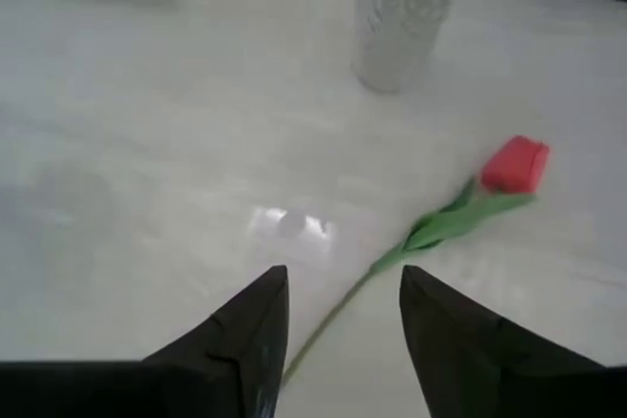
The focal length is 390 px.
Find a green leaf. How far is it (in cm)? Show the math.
Location: (451, 224)
Opposite edges: (406, 240), (524, 194)
Span in pixels = √((524 - 406)² + (240 - 194)²) = 127 px
Actual span ≈ 8.0 cm
Depth = focal length · actual span / span in pixels = 390 · 8.0 / 127 = 24.6 cm
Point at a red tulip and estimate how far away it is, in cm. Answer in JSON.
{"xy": [512, 173], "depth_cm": 24.4}
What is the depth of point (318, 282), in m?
0.260
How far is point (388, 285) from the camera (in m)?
0.253
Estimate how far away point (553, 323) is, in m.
0.237
